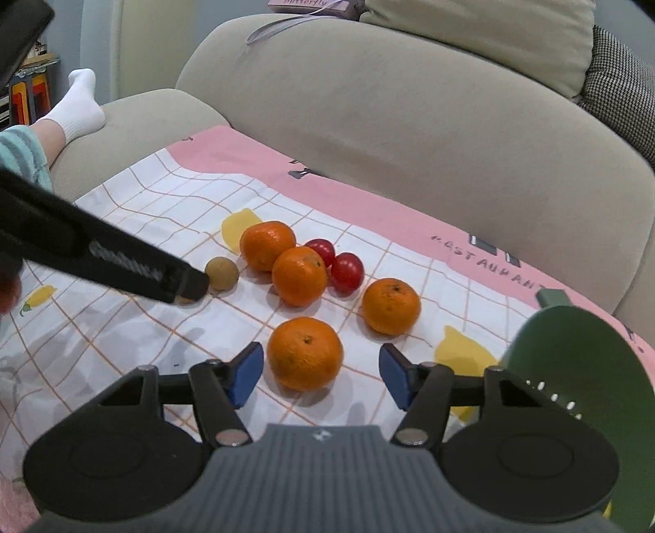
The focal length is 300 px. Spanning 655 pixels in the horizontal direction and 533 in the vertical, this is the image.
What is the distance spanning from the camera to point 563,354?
182mm

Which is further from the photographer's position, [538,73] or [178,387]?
[538,73]

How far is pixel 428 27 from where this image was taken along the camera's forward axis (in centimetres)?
36.2

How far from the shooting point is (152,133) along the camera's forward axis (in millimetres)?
404

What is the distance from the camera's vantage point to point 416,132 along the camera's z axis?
15.54 inches

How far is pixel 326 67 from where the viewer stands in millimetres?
416

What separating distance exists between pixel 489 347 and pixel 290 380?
0.589ft

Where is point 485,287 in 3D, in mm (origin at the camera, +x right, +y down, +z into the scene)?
(178, 12, 305)

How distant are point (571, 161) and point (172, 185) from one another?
57.6 centimetres

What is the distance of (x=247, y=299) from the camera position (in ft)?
0.784

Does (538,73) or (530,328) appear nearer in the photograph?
(530,328)

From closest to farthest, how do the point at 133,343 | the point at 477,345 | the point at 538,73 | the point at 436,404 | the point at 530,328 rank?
the point at 436,404, the point at 530,328, the point at 133,343, the point at 477,345, the point at 538,73

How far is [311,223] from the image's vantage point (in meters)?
0.333

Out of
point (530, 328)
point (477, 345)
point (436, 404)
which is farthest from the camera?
point (477, 345)

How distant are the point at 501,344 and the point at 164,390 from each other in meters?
0.270

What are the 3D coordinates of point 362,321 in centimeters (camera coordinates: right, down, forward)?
(3.1, 3.5, 24.0)

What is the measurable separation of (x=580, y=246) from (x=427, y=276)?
28.7 centimetres

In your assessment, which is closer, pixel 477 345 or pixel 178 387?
pixel 178 387

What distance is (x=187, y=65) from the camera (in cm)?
51.9

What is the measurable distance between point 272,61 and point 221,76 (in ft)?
0.392

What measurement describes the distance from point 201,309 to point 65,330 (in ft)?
0.397

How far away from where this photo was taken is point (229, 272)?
0.764 ft

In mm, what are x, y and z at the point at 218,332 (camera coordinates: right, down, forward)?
(-76, 40, 210)
